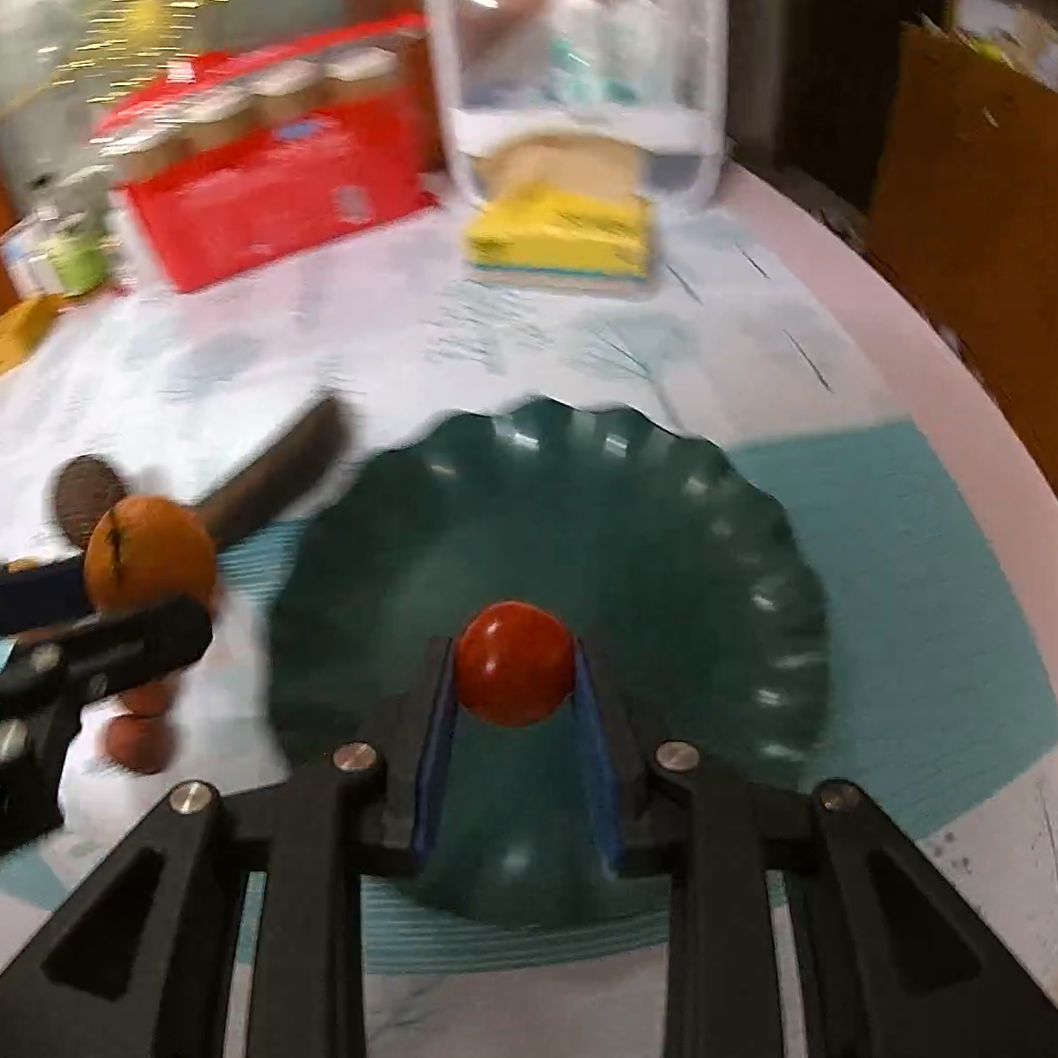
Would a 4 centimetres slot accommodate the cherry tomato widthwise?
(A) Yes (B) No
Answer:
A
